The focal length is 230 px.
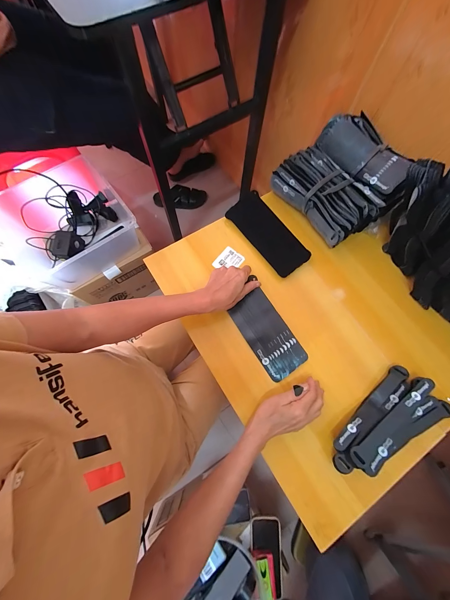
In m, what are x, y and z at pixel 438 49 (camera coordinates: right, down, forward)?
(0.374, -0.438, 0.398)

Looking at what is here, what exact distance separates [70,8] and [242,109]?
439mm

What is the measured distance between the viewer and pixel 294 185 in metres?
0.479

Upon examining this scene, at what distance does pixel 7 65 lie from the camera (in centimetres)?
48.7

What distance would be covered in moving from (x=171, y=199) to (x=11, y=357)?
105.6cm

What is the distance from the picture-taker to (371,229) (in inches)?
20.41

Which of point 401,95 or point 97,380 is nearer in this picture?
point 97,380

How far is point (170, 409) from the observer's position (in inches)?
16.34

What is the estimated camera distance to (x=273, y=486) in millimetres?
764

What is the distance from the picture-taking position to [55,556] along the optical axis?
15.3 cm

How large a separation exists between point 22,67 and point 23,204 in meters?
0.318

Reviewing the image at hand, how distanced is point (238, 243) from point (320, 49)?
53.9 centimetres

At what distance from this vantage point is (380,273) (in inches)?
19.48

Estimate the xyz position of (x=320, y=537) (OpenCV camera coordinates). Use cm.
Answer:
(15.5, 38.4, 36.9)

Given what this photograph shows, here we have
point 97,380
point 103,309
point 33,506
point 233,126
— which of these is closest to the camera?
point 33,506

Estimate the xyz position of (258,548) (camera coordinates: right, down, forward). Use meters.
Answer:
(0.089, 0.660, 0.604)

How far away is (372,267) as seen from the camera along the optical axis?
0.497 meters

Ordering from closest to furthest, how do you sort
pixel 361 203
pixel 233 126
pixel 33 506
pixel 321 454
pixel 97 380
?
pixel 33 506
pixel 97 380
pixel 321 454
pixel 361 203
pixel 233 126

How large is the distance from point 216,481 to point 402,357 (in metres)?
0.414

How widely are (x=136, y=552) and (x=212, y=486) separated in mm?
143

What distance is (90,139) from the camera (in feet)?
2.308

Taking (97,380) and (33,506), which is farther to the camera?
(97,380)

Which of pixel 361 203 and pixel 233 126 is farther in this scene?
pixel 233 126
